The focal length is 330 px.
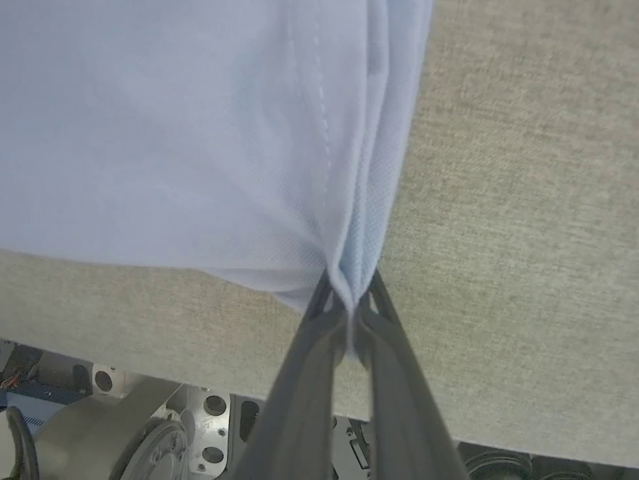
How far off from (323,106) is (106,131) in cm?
7.0

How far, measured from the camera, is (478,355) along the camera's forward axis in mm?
109

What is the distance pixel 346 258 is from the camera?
3.73 inches

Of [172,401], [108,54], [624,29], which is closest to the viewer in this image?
[624,29]

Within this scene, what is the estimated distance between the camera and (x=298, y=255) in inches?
4.24

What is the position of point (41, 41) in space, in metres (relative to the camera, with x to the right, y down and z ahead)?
(-0.082, -0.058, 0.097)

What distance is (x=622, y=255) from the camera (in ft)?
0.29

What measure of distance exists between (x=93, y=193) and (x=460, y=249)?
4.72 inches

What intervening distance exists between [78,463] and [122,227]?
0.30 meters

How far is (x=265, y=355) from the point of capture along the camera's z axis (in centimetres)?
12.9

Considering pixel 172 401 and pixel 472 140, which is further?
pixel 172 401

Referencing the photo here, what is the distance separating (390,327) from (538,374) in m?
0.07

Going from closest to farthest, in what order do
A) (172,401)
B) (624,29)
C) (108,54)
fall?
(624,29) → (108,54) → (172,401)

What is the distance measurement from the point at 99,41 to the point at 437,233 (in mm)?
112

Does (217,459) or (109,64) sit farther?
(217,459)

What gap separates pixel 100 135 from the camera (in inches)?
4.19

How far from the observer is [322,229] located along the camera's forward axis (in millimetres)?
99

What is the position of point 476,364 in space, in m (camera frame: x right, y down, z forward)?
(0.054, 0.043, 0.110)

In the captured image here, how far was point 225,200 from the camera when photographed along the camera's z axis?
0.352ft

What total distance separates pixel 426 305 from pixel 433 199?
1.40 inches

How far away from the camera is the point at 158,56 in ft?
0.30

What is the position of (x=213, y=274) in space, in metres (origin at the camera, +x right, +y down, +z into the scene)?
(-0.037, 0.012, 0.119)

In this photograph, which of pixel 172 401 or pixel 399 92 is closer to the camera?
pixel 399 92
